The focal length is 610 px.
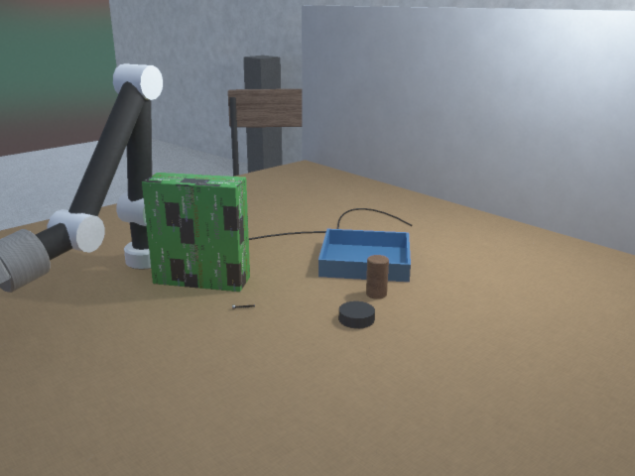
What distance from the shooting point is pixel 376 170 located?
1.645 meters

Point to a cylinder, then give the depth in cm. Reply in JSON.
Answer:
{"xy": [377, 277], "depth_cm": 100.5}

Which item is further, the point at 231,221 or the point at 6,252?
the point at 231,221

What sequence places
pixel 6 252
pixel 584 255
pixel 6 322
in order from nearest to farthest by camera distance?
pixel 6 252 < pixel 6 322 < pixel 584 255

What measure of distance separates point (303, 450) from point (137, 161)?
615 mm

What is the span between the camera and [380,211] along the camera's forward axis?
1.413 metres

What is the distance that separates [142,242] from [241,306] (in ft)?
0.856

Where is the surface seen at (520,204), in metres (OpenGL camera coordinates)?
(0.444, 0.073, -1.352)

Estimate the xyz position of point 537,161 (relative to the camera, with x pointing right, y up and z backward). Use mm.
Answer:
(460, 161, -1297)

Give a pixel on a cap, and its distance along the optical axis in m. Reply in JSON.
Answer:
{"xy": [356, 314], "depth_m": 0.935}

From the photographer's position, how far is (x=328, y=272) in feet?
3.585

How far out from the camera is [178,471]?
2.137ft

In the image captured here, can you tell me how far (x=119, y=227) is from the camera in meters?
1.321

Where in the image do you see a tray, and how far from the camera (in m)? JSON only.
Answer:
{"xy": [362, 249], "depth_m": 1.209}

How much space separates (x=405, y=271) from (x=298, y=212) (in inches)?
16.17

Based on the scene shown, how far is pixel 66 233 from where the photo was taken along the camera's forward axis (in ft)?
2.941

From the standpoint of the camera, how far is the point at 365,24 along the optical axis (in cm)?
154.5

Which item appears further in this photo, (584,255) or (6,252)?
(584,255)

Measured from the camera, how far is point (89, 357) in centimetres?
85.1

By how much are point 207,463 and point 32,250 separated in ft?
1.327
